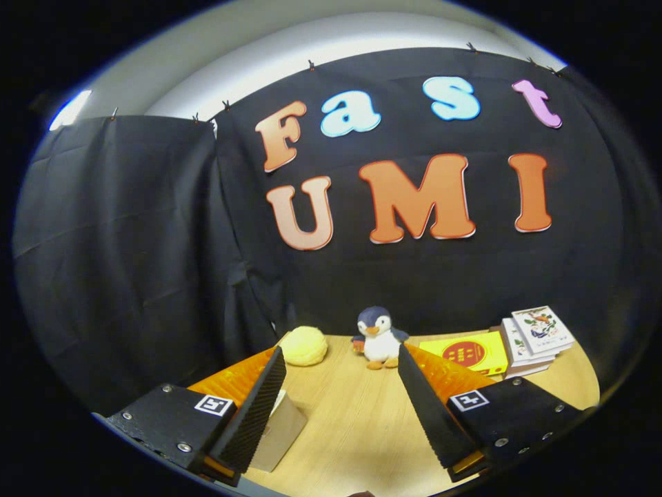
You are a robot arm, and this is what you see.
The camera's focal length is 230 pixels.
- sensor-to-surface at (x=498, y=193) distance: 22.1in
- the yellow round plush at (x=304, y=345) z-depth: 25.3in
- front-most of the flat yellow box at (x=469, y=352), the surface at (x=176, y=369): the flat yellow box at (x=469, y=352)
